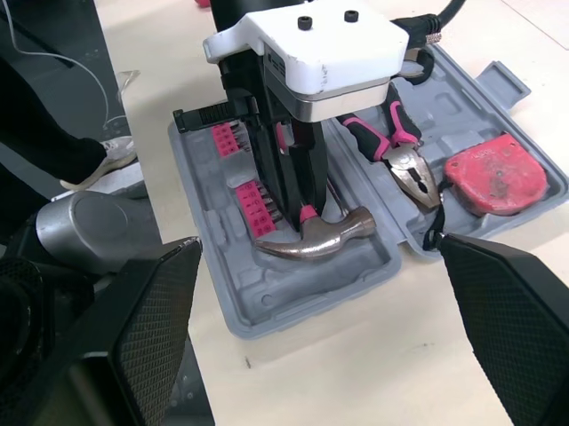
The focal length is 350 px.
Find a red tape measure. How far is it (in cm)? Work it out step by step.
Position in the image: (495, 173)
Endpoints: (460, 199), (533, 157)
Span in pixels = sqrt((533 - 460)**2 + (199 - 157)**2) = 84 px
Physical span ~ 5.8 cm
Distance = focal length * physical span / span in pixels = 350 * 5.8 / 84 = 24.2 cm
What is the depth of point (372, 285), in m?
0.213
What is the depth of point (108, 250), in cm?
35.7
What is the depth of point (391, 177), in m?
0.251
